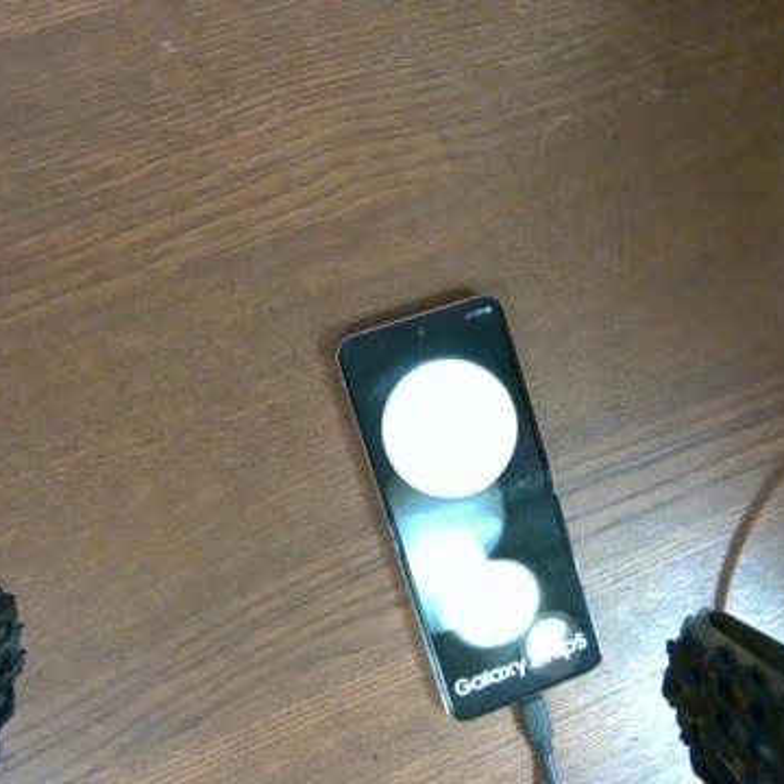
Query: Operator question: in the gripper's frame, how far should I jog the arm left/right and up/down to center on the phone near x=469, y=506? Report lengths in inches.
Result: 1.8 inches to the right / 3.8 inches down
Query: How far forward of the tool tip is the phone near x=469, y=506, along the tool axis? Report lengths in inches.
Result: around 6.6 inches
